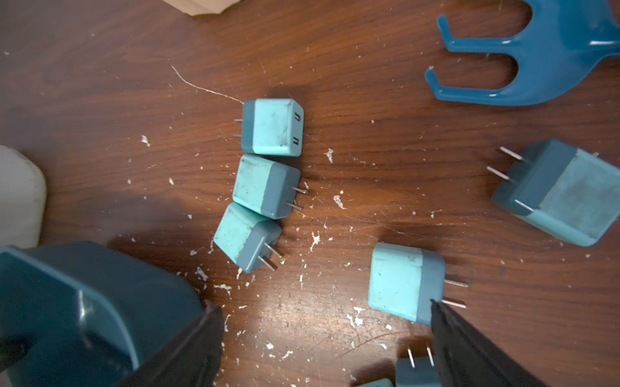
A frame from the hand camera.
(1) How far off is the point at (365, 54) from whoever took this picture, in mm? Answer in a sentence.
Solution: In this image, the depth of the point at (365, 54) is roughly 176 mm.
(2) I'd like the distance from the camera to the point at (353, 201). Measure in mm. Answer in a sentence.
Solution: The camera sees the point at (353, 201) at a depth of 181 mm.
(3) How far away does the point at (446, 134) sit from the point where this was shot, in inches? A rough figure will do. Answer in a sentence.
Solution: Looking through the camera, the point at (446, 134) is about 6 in away.
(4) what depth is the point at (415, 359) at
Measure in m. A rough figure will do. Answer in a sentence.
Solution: Relative to the camera, the point at (415, 359) sits at a depth of 0.16 m.
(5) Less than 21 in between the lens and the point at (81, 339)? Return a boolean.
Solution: true
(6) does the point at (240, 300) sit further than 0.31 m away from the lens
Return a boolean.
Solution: false
